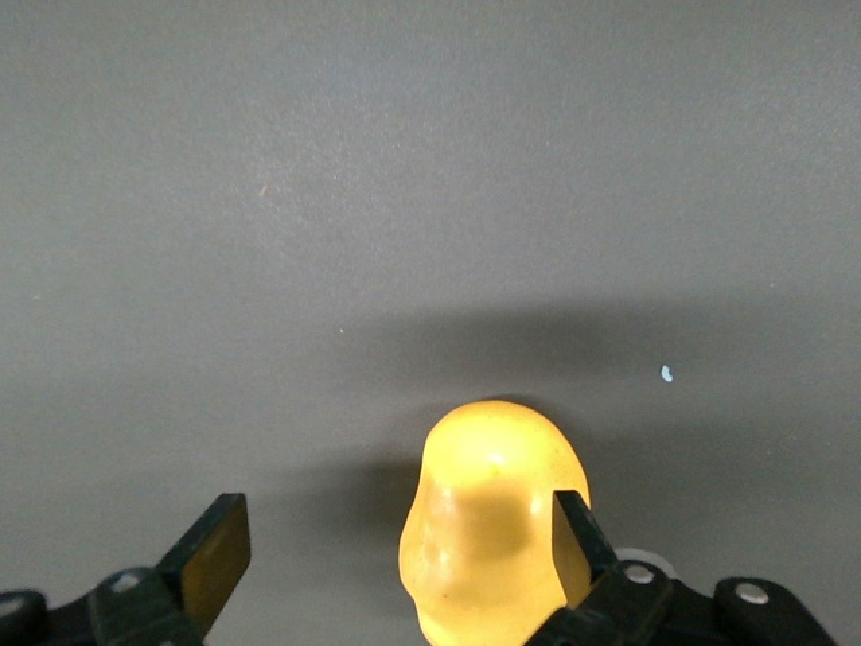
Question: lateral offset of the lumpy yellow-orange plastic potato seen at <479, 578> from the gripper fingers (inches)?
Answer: 1.0 inches to the right.

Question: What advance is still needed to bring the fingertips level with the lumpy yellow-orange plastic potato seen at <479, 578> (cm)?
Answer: 0.6 centimeters.

